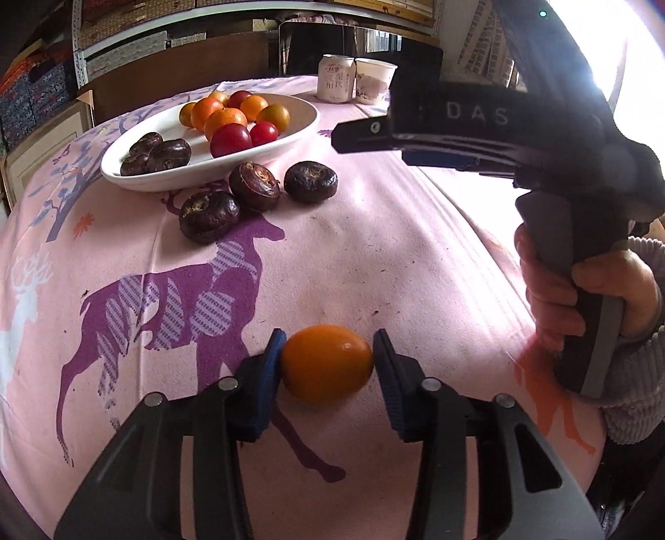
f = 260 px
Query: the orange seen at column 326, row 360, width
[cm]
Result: 3.9
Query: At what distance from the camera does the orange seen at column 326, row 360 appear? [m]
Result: 0.099
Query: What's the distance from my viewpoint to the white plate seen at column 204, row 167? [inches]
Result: 6.2
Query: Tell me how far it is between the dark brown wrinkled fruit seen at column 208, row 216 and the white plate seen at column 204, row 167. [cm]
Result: 4.2
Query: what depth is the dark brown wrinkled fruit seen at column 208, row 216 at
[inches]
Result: 5.9
